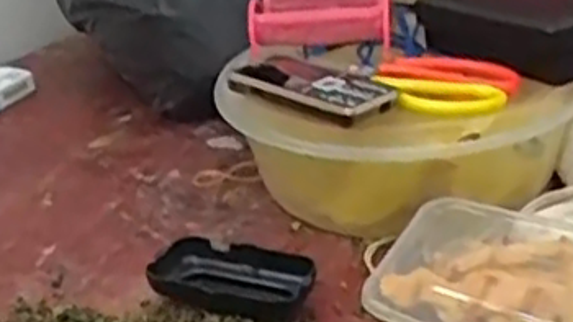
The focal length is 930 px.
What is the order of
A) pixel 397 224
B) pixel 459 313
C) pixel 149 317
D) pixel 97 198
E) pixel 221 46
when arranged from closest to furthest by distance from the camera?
pixel 459 313
pixel 149 317
pixel 397 224
pixel 97 198
pixel 221 46

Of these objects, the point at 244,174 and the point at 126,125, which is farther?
the point at 126,125

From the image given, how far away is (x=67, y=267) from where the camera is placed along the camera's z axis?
2.200 feet

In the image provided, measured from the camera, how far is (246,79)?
2.175 feet

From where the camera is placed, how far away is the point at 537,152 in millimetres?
653

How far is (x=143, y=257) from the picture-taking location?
67.6 cm

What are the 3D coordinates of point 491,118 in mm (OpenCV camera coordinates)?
(137, -28, 616)

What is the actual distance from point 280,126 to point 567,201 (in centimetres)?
20.4

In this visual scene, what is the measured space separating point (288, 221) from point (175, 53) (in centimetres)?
21.2

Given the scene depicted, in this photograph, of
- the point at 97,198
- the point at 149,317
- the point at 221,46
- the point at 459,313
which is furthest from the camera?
the point at 221,46

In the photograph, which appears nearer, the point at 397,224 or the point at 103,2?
the point at 397,224

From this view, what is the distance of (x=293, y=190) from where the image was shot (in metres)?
0.729

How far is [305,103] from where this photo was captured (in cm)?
63.2

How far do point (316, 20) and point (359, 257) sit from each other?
0.663 feet

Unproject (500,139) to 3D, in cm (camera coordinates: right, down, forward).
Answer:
(14.0, -1.4, 60.8)

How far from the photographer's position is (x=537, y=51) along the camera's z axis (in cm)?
66.3

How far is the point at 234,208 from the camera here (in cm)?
73.4

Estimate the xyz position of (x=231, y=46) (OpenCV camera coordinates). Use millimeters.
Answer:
(-50, -105, 848)

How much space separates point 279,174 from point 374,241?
0.098 meters

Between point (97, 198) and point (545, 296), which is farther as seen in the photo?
point (97, 198)

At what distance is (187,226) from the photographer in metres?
0.708

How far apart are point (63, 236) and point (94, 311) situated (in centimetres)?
11.3

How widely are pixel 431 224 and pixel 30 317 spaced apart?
271 mm
